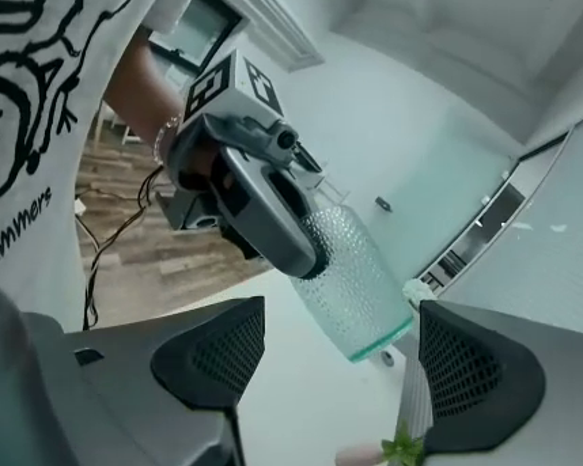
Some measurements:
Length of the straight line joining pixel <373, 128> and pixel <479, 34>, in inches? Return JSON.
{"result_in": 74.1}
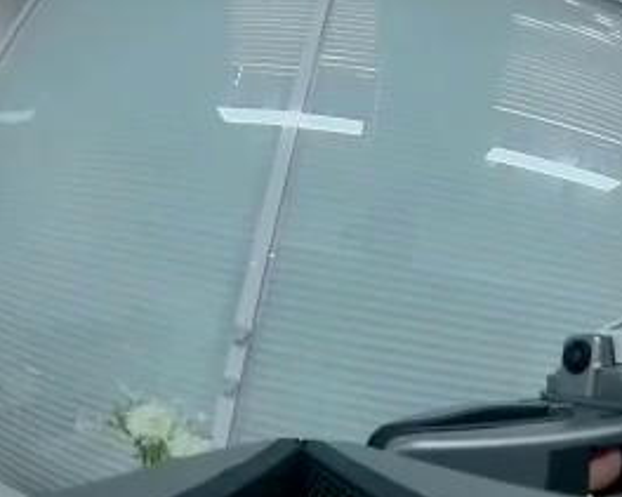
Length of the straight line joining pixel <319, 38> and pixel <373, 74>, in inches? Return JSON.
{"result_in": 6.7}
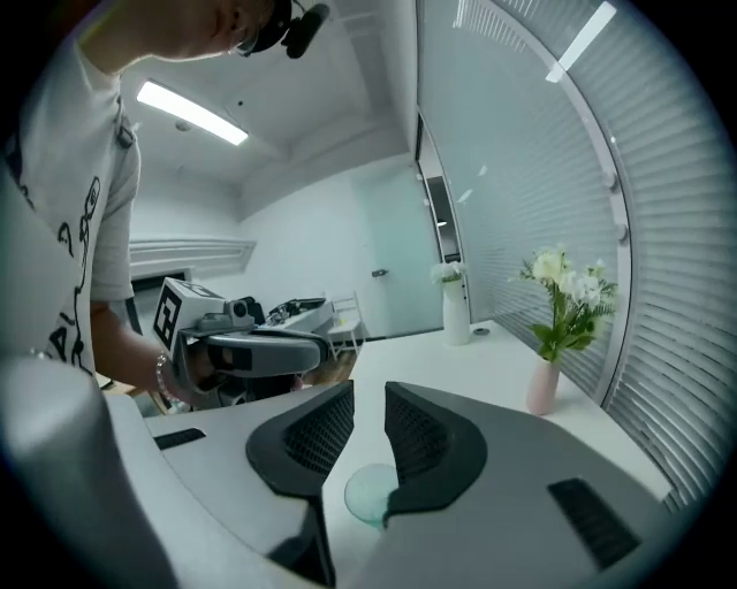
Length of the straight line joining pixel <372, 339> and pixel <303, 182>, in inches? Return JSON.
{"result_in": 101.0}
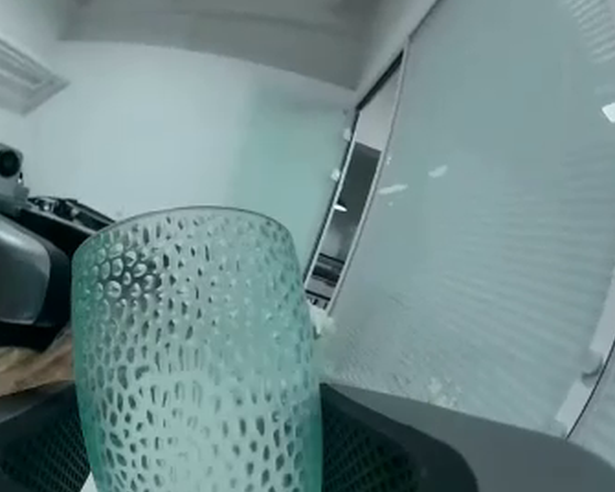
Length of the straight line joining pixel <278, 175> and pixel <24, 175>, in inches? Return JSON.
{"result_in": 101.6}
